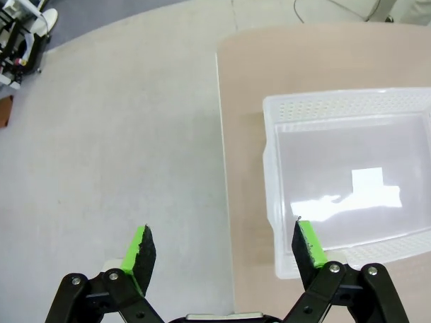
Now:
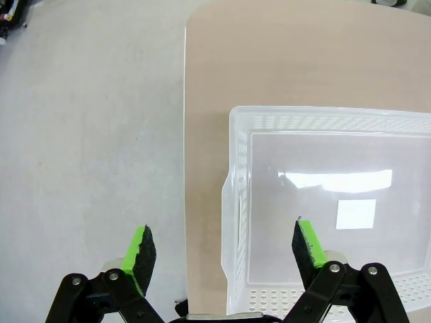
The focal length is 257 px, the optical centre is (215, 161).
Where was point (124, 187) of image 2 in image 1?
[146, 222]
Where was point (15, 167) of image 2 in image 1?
[32, 206]
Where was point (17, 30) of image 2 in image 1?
[31, 76]
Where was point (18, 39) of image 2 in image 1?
[32, 84]
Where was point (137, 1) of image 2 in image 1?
[147, 46]
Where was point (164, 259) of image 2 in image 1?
[188, 290]
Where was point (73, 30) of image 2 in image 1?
[88, 74]
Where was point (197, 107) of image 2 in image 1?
[234, 111]
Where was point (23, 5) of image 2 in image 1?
[37, 51]
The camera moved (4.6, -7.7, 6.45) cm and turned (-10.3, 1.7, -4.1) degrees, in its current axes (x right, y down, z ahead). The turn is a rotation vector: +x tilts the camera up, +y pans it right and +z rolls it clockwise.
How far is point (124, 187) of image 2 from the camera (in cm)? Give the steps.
Match in image 1: (146, 222)
Lens distortion: too large to triangulate
Depth: about 126.6 cm
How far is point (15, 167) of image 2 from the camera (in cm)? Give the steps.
Match in image 1: (32, 206)
Lens distortion: too large to triangulate
Depth: about 140.9 cm
